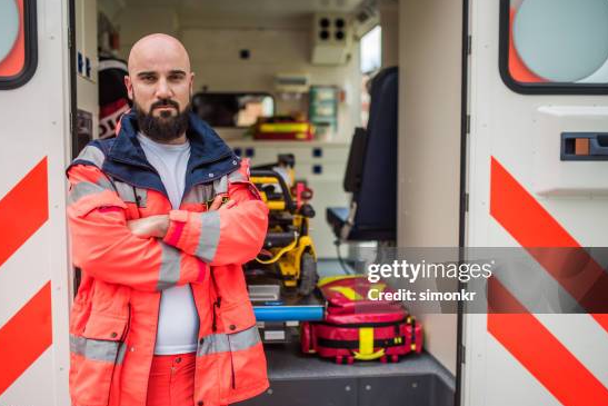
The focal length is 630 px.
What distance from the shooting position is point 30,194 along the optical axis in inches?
92.9

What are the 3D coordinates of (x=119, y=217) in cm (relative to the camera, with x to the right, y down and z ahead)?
(-50, 4, 170)

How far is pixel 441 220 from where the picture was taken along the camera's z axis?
3115mm

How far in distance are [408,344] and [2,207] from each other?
2072 millimetres

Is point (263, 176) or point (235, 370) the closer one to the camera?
point (235, 370)

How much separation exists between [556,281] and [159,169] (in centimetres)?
174

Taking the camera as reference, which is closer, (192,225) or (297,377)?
(192,225)

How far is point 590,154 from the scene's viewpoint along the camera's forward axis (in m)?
2.48

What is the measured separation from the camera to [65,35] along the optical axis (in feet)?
7.74

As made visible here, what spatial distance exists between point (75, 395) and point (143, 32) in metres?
6.40

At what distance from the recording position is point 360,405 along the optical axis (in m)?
3.06

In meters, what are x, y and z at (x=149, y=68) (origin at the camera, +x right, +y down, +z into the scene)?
(-0.44, -0.38, 1.78)

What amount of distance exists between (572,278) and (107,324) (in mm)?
1936

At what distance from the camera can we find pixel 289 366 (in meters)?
3.22

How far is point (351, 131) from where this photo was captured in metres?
8.31

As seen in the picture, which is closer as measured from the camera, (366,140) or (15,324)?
(15,324)

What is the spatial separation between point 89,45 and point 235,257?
5.90 ft

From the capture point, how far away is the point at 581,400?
8.76 ft

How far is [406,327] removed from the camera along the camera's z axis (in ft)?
10.9

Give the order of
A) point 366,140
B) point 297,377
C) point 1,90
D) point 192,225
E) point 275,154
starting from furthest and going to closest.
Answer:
point 275,154, point 366,140, point 297,377, point 1,90, point 192,225

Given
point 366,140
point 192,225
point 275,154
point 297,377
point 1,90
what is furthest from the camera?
point 275,154

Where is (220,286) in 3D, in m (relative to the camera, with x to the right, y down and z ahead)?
(-0.24, 0.24, 1.84)

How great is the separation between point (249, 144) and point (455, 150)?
441cm
